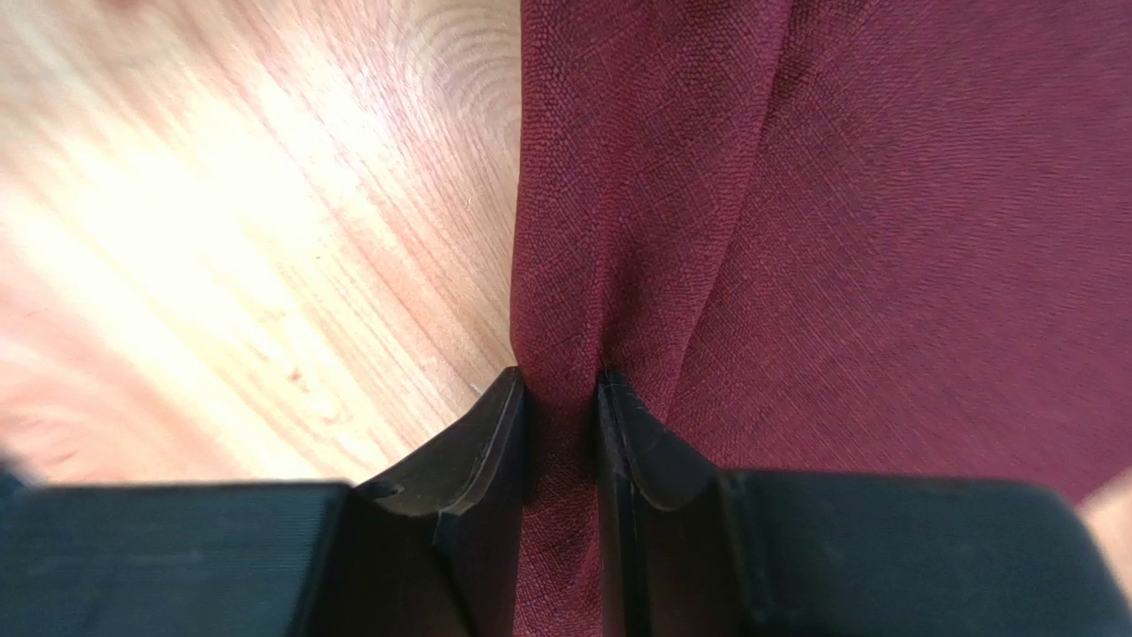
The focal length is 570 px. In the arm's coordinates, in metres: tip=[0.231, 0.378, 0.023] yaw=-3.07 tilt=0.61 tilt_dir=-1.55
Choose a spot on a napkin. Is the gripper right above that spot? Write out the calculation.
Napkin: at (864, 239)
Going straight down, the gripper lands at: (556, 382)
Error right in the picture ≈ 0.082 m
Error up in the picture ≈ 0.035 m
Picture right, in the arm's axes = (cos(yaw), sin(yaw)) = (cos(-3.07), sin(-3.07)) = (-0.997, -0.072)
Picture up, in the arm's axes = (-sin(yaw), cos(yaw)) = (0.072, -0.997)
Move = error right * picture right + error up * picture up = 0.082 * (-0.997, -0.072) + 0.035 * (0.072, -0.997) = (-0.079, -0.041) m
Goal = tip + move = (0.231, 0.378) + (-0.079, -0.041) = (0.152, 0.337) m
Distance to move = sqrt((-0.079)^2 + (-0.041)^2) = 0.089 m
Lined up (within 0.02 m)? 0.089 >= 0.02, so no
